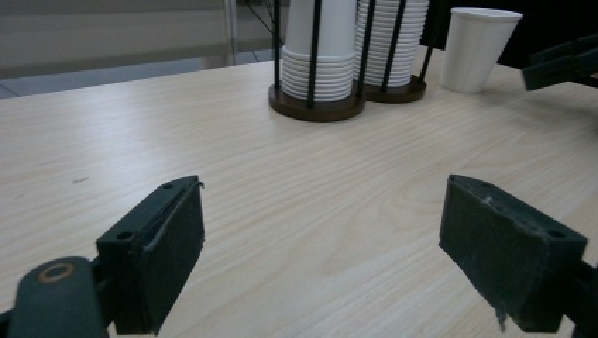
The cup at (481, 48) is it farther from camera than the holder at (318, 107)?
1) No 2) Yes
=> 2
